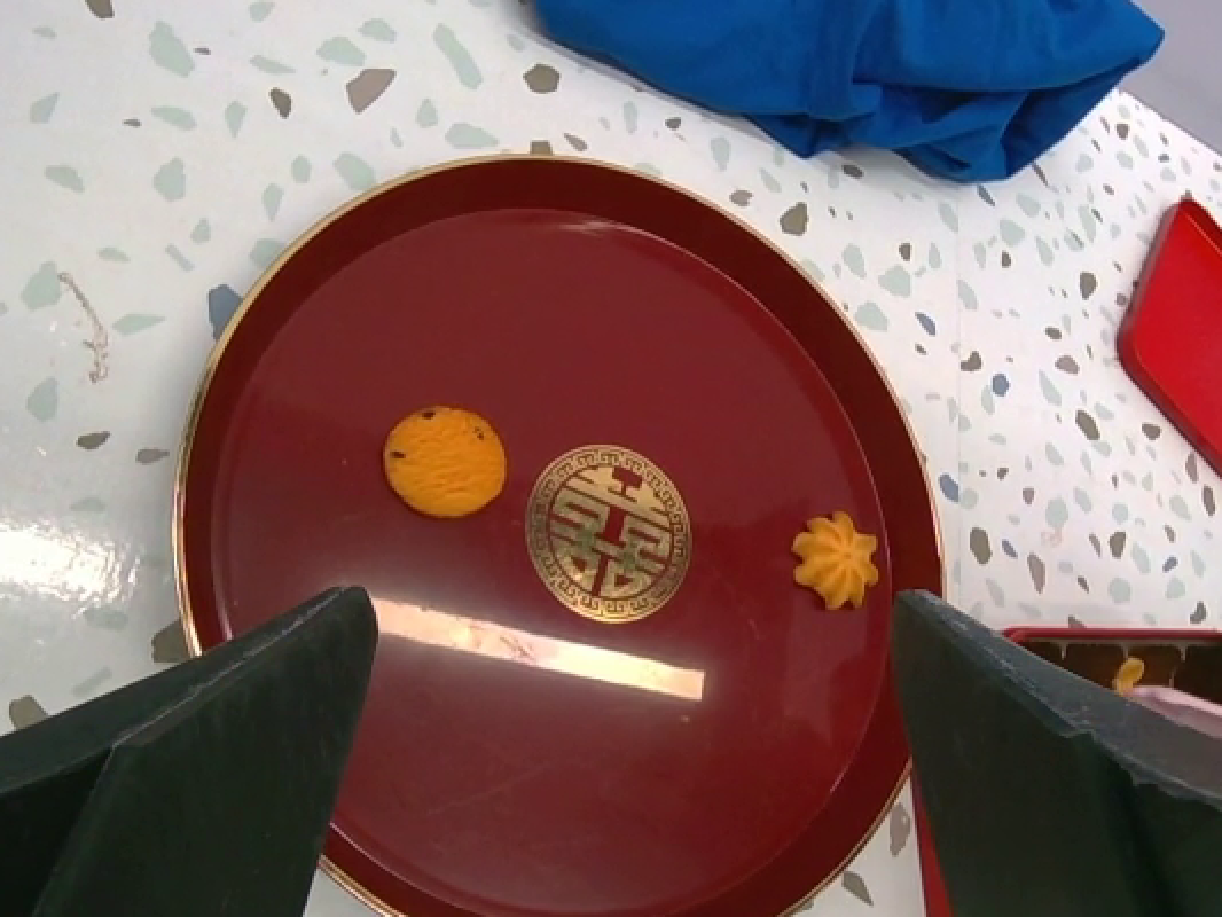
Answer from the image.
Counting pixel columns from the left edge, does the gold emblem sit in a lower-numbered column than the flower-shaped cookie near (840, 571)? Yes.
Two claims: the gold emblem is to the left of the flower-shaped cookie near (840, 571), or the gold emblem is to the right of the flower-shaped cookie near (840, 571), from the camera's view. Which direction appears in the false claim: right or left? Right.
